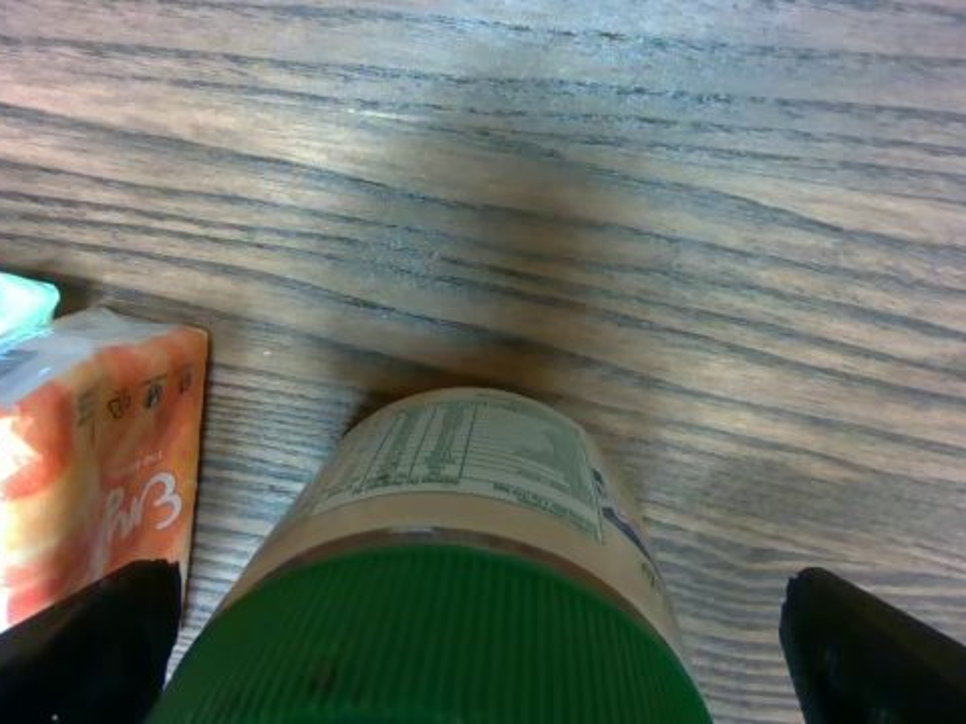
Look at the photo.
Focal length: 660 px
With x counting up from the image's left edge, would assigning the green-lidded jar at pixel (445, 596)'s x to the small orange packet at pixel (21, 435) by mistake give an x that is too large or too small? too large
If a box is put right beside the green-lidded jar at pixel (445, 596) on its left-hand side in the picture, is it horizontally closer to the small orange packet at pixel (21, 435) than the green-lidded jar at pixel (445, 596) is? yes
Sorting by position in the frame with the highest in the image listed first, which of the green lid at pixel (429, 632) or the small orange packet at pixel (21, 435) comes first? the small orange packet
